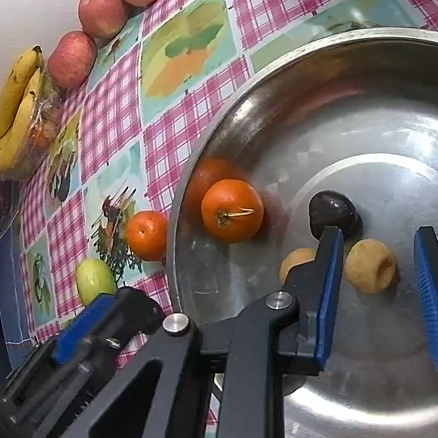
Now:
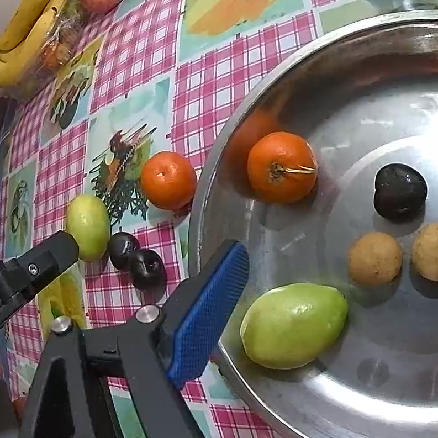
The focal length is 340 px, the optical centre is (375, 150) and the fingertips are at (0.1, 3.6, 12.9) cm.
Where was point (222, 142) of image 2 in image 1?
[180, 197]
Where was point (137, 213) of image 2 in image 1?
[134, 267]
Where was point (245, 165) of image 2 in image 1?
[201, 215]
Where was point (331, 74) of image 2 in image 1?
[261, 115]
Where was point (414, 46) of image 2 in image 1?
[329, 72]
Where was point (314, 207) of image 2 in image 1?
[269, 241]
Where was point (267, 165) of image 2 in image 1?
[214, 213]
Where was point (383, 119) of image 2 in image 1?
[315, 147]
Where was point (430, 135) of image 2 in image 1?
[360, 154]
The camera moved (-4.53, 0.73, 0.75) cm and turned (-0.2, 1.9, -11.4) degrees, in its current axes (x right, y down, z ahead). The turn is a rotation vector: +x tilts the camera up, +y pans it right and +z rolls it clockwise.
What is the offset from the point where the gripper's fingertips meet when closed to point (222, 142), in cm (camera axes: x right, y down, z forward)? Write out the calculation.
In image 1: (180, 197)
Lens distortion: too large to triangulate
Depth by eye ≈ 16.5 cm
Right of the camera ≈ -8.0 cm
Down from the camera ≈ -0.4 cm
Offset = (right, down, depth) - fingertips = (-8.0, -0.4, 16.5) - (0.1, 3.6, 12.9) = (-8.1, -4.0, 3.6) cm
Would closing now pinch that exact spot? no
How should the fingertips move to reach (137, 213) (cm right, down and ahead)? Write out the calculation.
In image 1: (134, 267)
Lens distortion: too large to triangulate
Depth by eye ≈ 19.8 cm
Right of the camera ≈ -17.2 cm
Down from the camera ≈ 4.6 cm
Offset = (right, down, depth) - fingertips = (-17.2, 4.6, 19.8) - (0.1, 3.6, 12.9) = (-17.3, 1.0, 6.9) cm
Would closing now pinch that exact spot? no
